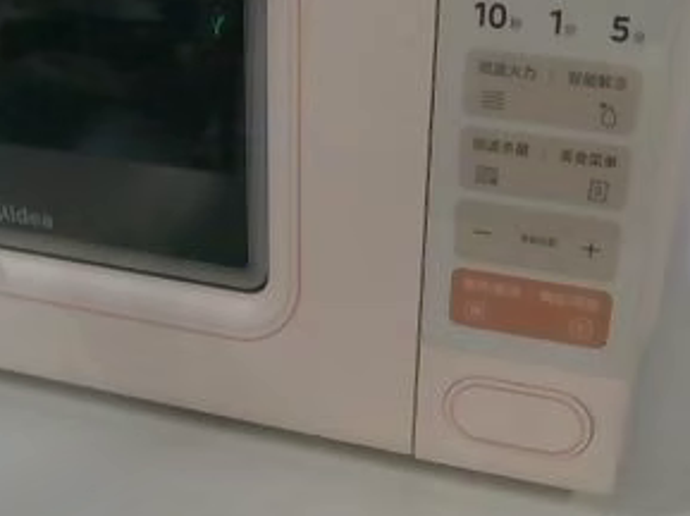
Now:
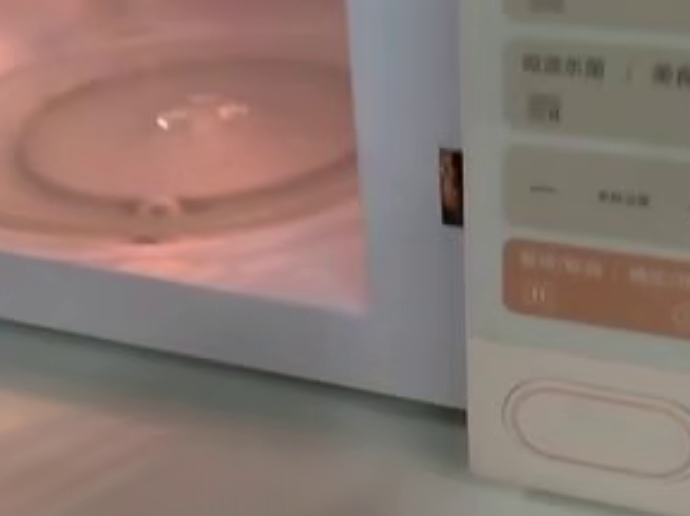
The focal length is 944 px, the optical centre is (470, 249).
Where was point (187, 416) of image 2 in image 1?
[185, 416]
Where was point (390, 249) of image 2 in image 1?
[367, 277]
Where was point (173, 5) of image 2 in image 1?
hidden
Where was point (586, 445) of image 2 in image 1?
[504, 430]
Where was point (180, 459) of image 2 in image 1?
[181, 445]
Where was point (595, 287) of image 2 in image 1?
[516, 305]
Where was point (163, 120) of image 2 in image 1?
hidden
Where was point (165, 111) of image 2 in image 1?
hidden
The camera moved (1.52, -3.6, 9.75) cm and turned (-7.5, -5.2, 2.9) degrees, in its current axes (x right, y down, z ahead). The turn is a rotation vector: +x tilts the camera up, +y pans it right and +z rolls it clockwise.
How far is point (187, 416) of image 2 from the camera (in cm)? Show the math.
Match in image 1: (185, 416)
Lens distortion: small
Without the rotation = (185, 416) rotated by (7.5, 5.2, -2.9) degrees = (285, 300)
Shift in y = 300 - 416 = -116 px
Pixels from centre = 300 - 249 = 51 px
Depth = (focal length * move down - pixels from centre * move ahead) / shift = (944 * (-3.6) - 51 * 9.75) / (-116) = (-3398.4 - 497.25) / (-116) = -3895.65 / (-116) = 33.6 cm
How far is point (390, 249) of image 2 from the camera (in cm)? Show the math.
Match in image 1: (367, 277)
Lens distortion: small
Without the rotation = (367, 277) rotated by (7.5, 5.2, -2.9) degrees = (451, 156)
Shift in y = 156 - 249 = -93 px
Pixels from centre = 156 - 249 = -93 px
Depth = (focal length * move down - pixels from centre * move ahead) / shift = (944 * (-3.6) - (-93) * 9.75) / (-93) = (-3398.4 - (-906.75)) / (-93) = -2491.65 / (-93) = 26.8 cm
